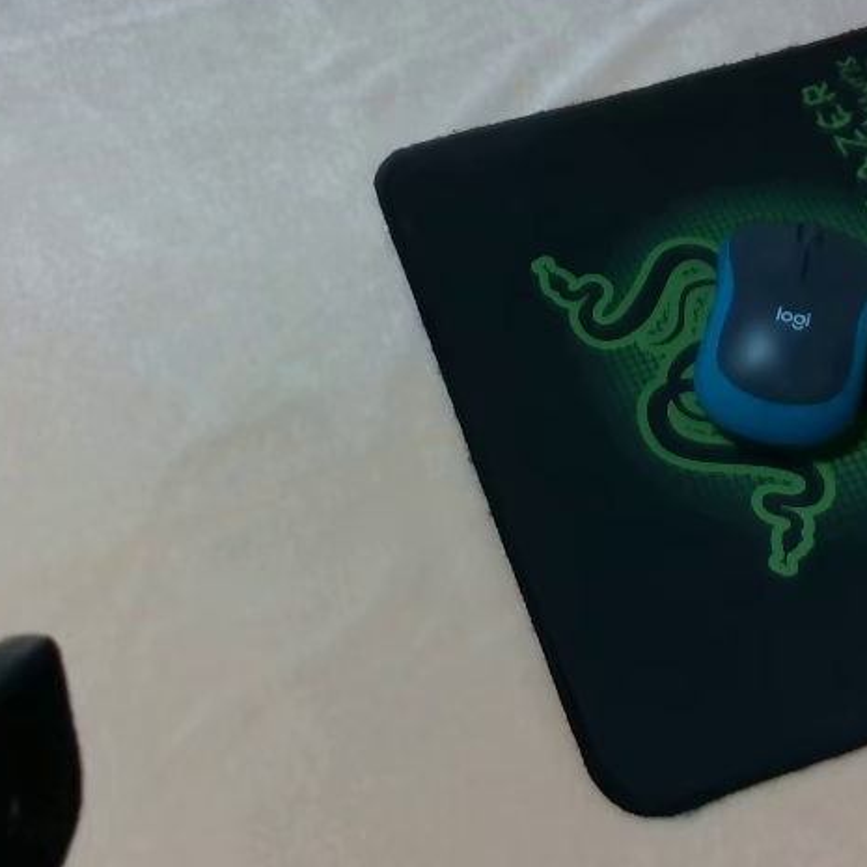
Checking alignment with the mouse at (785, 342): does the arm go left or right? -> With the gripper as reference, the mouse at (785, 342) sits to the right.
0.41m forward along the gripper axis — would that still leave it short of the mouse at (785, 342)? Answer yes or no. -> no
